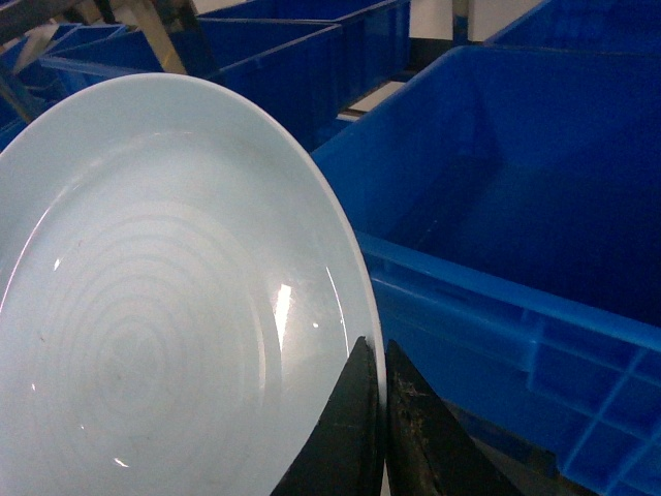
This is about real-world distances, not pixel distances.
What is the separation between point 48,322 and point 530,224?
516mm

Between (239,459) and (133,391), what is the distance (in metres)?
0.043

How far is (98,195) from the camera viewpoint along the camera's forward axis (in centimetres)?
14.5

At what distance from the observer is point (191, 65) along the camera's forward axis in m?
0.409

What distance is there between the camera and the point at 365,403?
0.245 ft

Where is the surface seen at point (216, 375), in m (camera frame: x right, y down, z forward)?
(-0.035, 0.034, 0.119)

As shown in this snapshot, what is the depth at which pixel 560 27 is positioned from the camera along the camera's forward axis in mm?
854

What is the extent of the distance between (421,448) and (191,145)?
0.354 ft

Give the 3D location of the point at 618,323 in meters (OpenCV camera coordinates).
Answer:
(0.130, 0.031, 0.191)

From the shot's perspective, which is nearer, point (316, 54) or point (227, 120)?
point (227, 120)

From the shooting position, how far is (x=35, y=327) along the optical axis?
5.71 inches

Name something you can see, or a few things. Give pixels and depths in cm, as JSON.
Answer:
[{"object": "blue tray", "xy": [454, 279], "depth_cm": 23.1}]

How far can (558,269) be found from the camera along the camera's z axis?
1.526ft

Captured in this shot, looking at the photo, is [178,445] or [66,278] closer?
[178,445]

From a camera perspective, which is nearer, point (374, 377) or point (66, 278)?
point (374, 377)

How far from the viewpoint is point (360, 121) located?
0.408 metres

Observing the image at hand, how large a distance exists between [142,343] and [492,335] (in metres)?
0.189

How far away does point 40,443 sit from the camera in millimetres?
134
